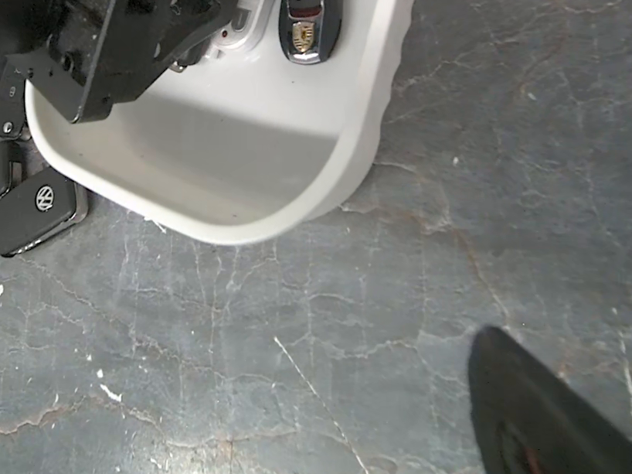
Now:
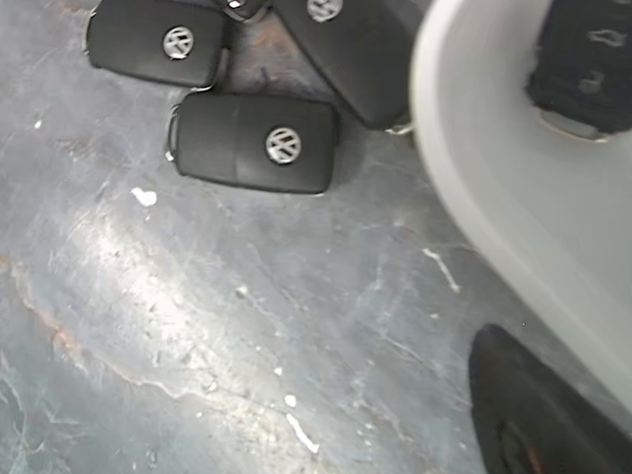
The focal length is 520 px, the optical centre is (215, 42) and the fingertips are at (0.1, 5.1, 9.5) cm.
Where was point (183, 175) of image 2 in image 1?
[11, 259]
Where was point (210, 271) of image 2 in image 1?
[40, 315]
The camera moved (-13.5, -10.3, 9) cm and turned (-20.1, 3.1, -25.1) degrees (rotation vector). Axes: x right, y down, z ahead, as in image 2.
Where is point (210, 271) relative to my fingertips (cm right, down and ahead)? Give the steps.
Match in image 1: (40, 315)
Lens distortion: small
Without the rotation = (40, 315) rotated by (20.1, -3.1, 25.1) degrees = (-31, 24)
Shift in y = 24 - 271 = -247 px
Pixels from centre = 24 - 42 = -18 px
Depth = (focal length * move down - pixels from centre * move ahead) / shift = (520 * (-10.3) - (-18) * 9) / (-247) = (-5356 - (-162)) / (-247) = -5194 / (-247) = 21.0 cm
Right of the camera: about -0.2 cm
Down from the camera: about 8.7 cm
Offset = (right, down, depth) - fingertips = (-0.2, 8.7, 21.0) - (0.1, 5.1, 9.5) = (-0.3, 3.6, 11.5) cm
Would closing now pinch that exact spot? no
